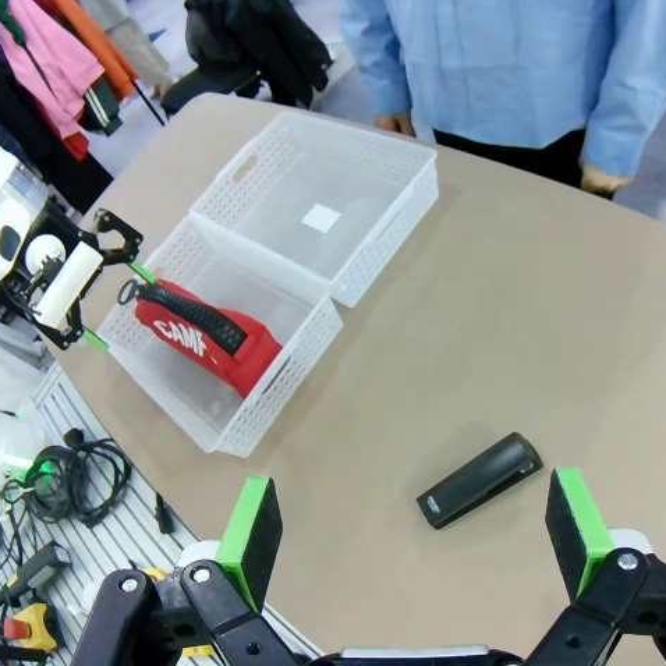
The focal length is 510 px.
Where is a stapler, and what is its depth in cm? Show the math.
Location: (479, 479)
Opposite edges: (423, 516), (533, 446)
Size in pixels = sqrt((533 - 423)^2 + (516 - 446)^2) = 130 px
Actual size: about 11.6 cm
Depth = focal length * actual size / size in pixels = 510 * 11.6 / 130 = 45.5 cm
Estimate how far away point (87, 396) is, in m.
0.66
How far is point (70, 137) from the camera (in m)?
1.46
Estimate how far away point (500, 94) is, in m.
0.62
